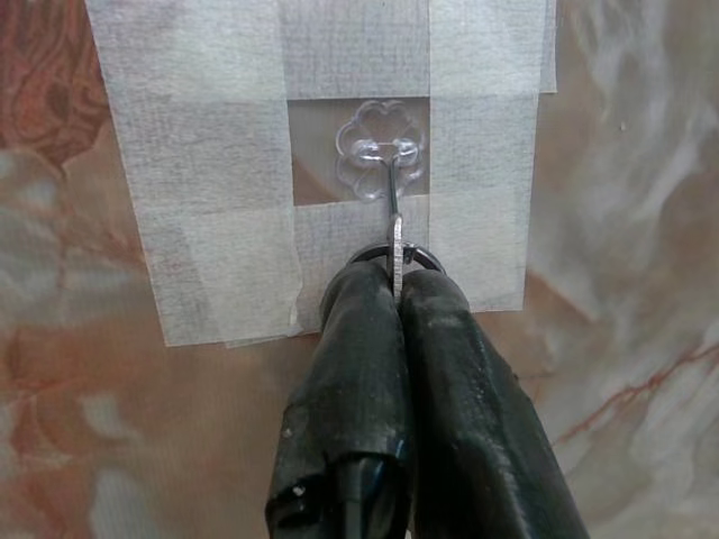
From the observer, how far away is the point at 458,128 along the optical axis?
114 mm

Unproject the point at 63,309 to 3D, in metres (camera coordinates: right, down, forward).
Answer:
(-0.064, 0.009, 0.098)

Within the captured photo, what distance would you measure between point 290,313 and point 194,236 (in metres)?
0.03

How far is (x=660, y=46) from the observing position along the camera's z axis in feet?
0.43

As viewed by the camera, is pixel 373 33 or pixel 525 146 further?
pixel 525 146

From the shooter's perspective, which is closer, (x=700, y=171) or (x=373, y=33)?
(x=373, y=33)

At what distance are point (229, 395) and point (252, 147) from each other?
6.3 centimetres

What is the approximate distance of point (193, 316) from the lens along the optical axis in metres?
0.11

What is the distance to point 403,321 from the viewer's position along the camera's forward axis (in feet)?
0.26

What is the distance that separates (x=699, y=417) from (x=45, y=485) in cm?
24.5

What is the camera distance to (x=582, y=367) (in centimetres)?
16.3

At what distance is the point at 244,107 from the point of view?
0.10m

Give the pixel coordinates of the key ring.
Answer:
[393, 254]

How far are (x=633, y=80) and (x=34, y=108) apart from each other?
0.15 m

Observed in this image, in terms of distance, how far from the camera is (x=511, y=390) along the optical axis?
0.06 metres

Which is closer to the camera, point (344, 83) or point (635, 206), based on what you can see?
point (344, 83)

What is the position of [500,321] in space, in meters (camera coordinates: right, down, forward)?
(0.044, 0.017, 0.141)

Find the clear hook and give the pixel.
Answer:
(382, 165)

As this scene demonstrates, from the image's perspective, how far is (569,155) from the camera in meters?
0.13
